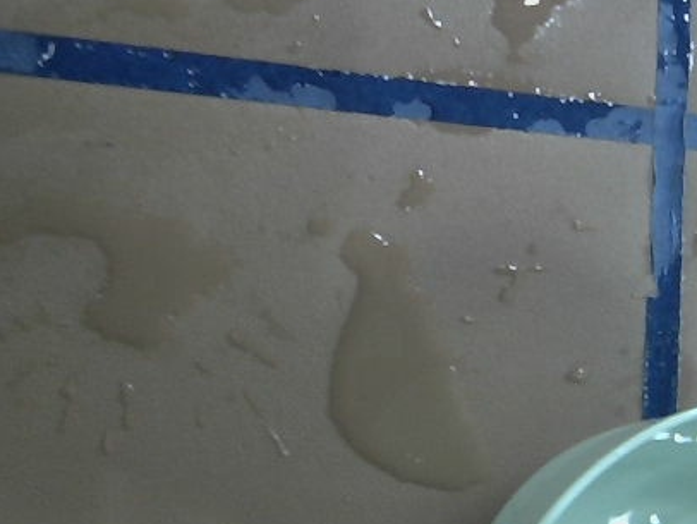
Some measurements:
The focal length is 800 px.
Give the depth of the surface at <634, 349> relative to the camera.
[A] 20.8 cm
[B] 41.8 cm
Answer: [A]
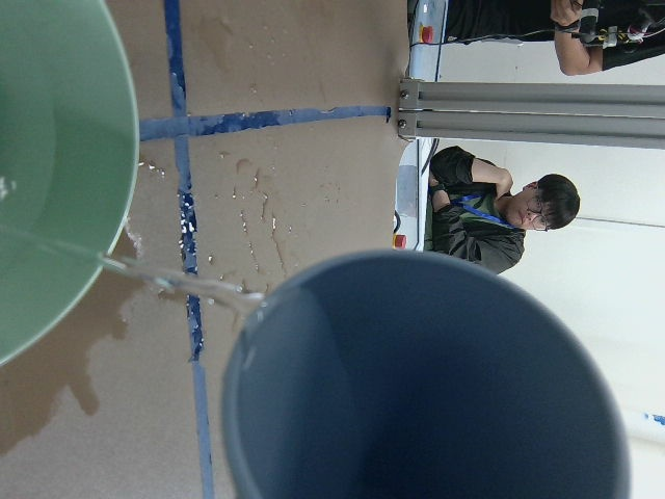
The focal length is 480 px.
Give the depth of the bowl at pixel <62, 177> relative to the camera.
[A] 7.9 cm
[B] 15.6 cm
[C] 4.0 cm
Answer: [B]
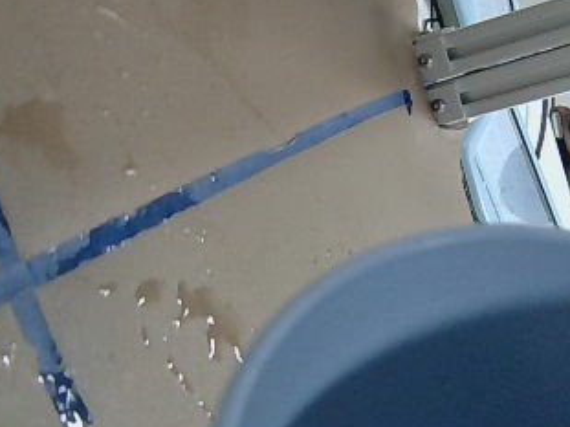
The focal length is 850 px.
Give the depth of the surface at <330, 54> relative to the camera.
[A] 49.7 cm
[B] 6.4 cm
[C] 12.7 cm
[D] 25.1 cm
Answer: [A]
